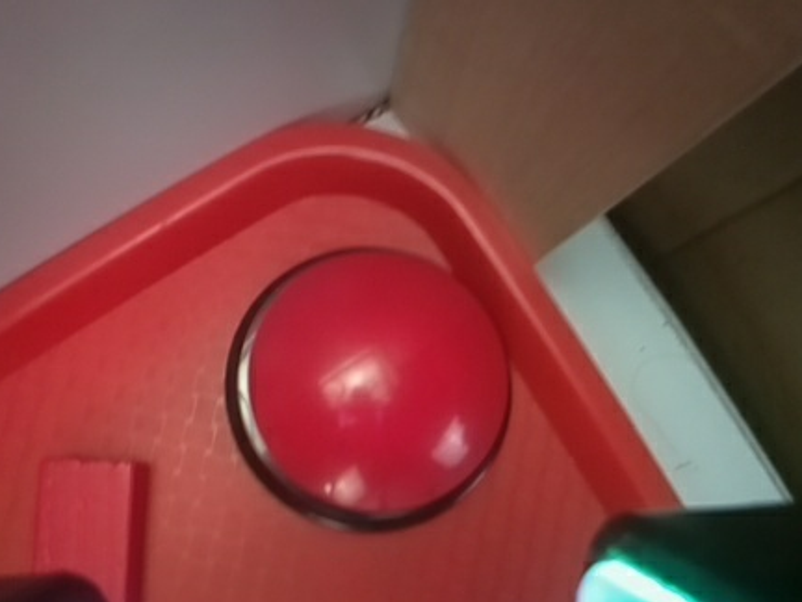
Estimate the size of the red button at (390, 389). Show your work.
Physical span ≈ 7.5 cm
Edges: (231, 389), (509, 389)
Span in the image = 509 − 231 = 278 px
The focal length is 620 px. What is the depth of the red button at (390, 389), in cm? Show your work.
Distance from the camera = focal length × physical span / span in the image = 620 × 7.5 / 278 = 16.7 cm
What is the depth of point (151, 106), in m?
0.144
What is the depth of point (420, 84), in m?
0.181
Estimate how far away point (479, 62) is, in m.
0.149
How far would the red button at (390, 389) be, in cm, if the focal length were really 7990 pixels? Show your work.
Distance from the camera = focal length × physical span / span in the image = 7990 × 7.5 / 278 = 215.6 cm
